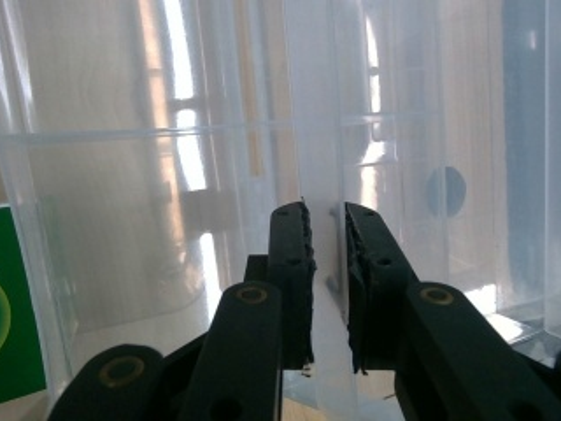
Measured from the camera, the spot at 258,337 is 6 centimeters away.
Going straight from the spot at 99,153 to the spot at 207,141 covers 7 centimeters.
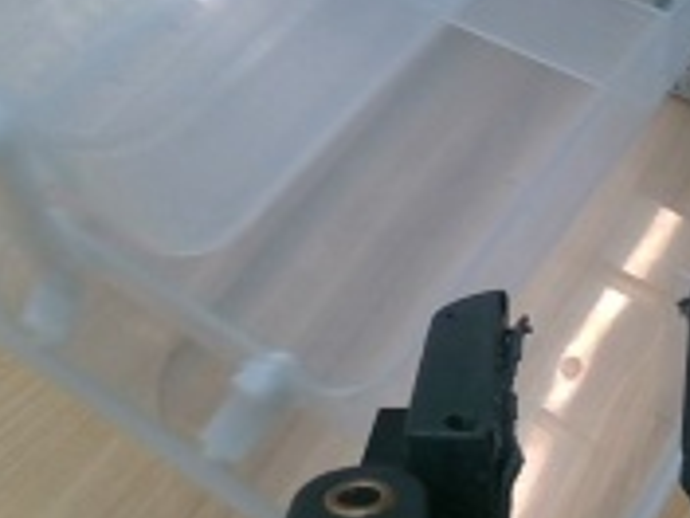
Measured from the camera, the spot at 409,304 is 31 centimeters away.
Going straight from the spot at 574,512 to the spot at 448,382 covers 19 centimeters.
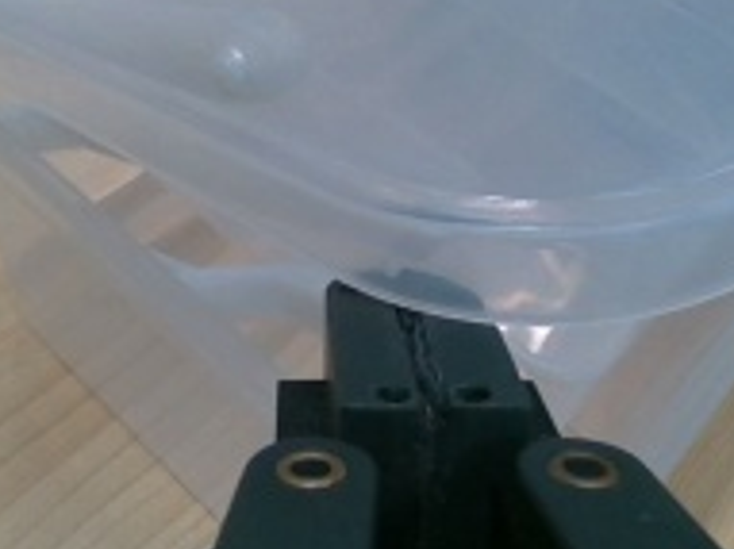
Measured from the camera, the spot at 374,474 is 7 centimeters away.
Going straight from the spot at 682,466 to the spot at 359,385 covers 20 centimeters.
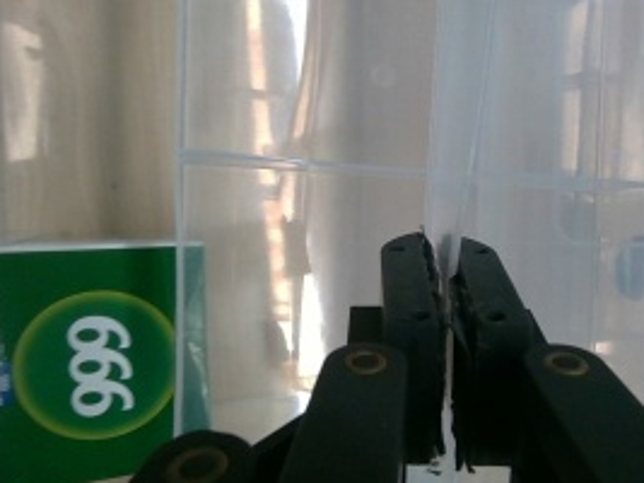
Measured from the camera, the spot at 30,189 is 26 centimeters away.
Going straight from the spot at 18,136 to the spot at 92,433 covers 14 centimeters.
